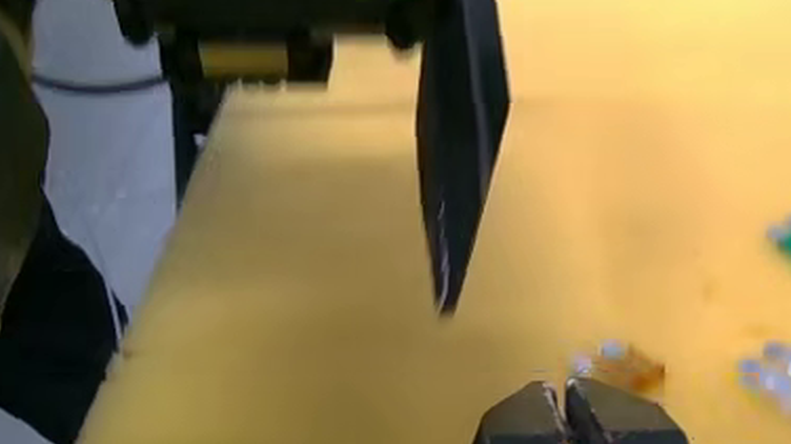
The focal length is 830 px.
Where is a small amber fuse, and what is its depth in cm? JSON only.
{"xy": [619, 365], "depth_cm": 20.3}
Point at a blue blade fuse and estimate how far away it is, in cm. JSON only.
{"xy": [787, 375], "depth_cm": 20.2}
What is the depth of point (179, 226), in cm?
27.1
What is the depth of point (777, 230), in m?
0.24
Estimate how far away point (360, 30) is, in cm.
16.6
